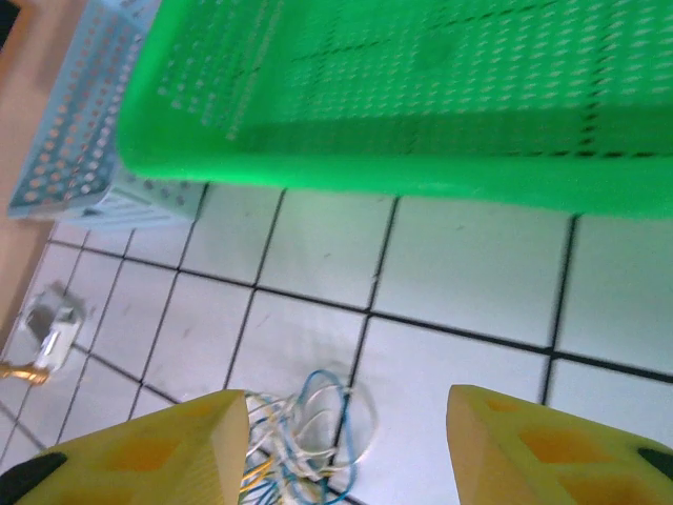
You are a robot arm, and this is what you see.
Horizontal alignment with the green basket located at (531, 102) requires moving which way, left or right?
right
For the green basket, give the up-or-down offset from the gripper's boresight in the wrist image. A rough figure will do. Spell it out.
up by five centimetres
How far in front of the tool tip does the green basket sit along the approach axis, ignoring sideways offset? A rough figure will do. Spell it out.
seventeen centimetres
